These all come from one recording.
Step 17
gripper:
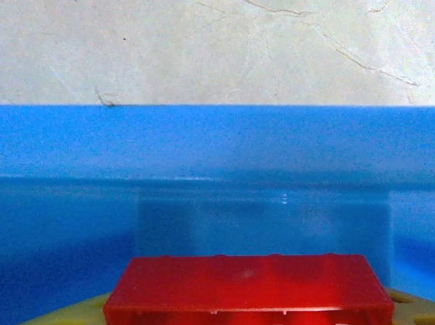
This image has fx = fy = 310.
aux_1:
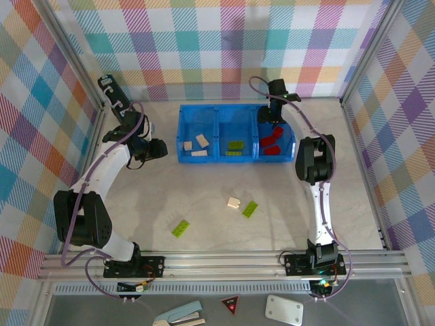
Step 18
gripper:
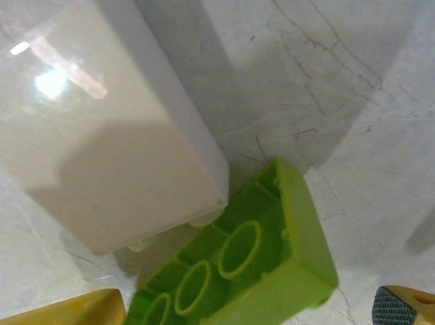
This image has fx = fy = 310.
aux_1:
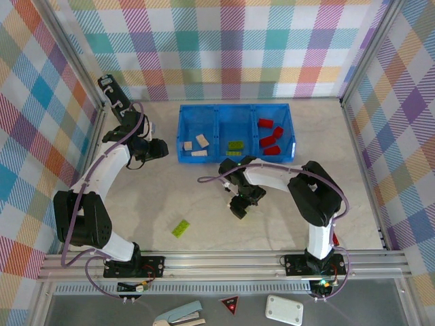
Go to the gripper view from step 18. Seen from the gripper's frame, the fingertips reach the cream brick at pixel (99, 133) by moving 25 millimeters to the left, 59 millimeters up and 20 millimeters back.
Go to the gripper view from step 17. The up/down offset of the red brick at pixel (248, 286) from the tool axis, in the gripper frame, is 17 millimeters up.
